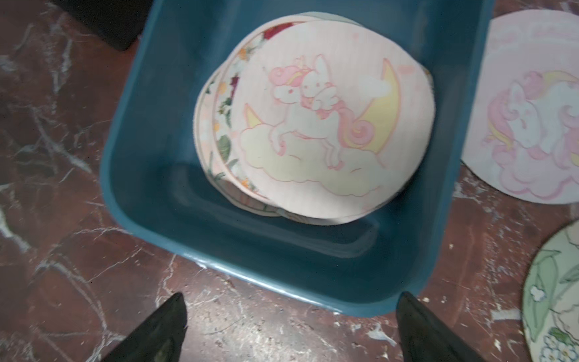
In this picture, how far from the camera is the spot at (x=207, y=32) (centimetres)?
23.3 cm
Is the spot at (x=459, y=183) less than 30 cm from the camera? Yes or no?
Yes
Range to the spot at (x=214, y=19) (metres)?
0.236 m
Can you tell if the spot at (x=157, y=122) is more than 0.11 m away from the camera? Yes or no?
Yes
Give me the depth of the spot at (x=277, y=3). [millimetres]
242 mm
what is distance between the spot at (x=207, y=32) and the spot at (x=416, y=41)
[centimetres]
21.5 cm
